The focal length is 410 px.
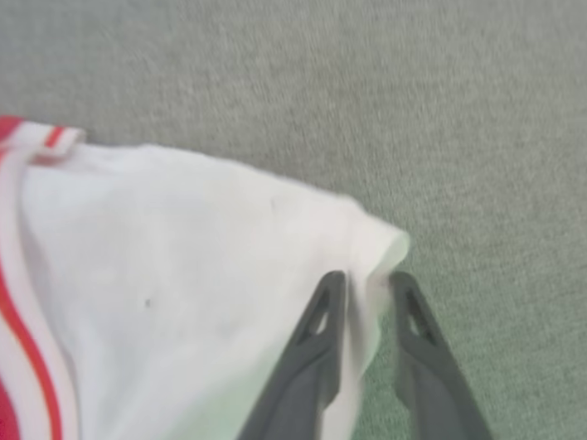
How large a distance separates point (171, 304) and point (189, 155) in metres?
0.054

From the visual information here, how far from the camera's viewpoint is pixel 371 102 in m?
0.169

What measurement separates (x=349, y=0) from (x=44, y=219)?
0.150m

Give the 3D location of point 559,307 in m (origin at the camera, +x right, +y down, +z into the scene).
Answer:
(0.100, 0.033, 0.140)

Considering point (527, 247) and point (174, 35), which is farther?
point (174, 35)

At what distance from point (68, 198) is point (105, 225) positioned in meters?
0.016

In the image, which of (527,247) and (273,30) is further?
(273,30)

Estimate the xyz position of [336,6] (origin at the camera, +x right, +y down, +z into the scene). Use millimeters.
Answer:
(19, -95, 186)

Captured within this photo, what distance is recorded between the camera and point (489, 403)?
0.132 m

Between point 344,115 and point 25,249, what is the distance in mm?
122

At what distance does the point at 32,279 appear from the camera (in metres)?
0.147

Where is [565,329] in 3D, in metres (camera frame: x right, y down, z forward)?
(0.102, 0.041, 0.137)

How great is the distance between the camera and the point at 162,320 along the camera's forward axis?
0.141 metres

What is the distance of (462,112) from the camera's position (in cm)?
16.6

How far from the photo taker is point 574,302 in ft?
0.458

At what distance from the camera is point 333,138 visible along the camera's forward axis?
0.539 feet

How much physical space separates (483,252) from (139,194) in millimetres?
127

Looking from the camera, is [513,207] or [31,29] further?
[31,29]

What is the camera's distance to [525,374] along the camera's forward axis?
5.26 inches

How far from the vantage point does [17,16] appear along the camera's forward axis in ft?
0.634

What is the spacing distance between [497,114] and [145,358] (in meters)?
0.164
